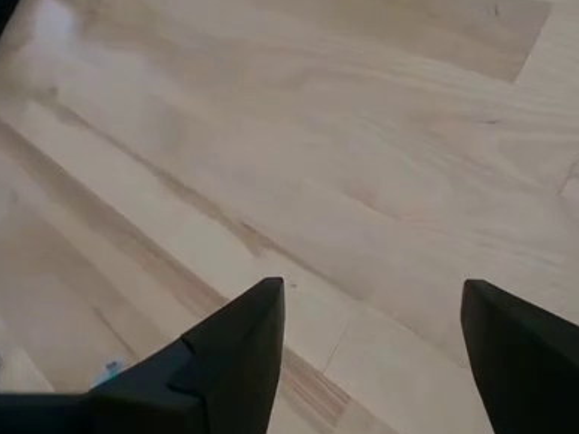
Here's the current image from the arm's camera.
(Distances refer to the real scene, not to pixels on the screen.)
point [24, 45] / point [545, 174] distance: 54 cm.
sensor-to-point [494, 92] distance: 25 cm.
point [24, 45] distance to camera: 54 cm.
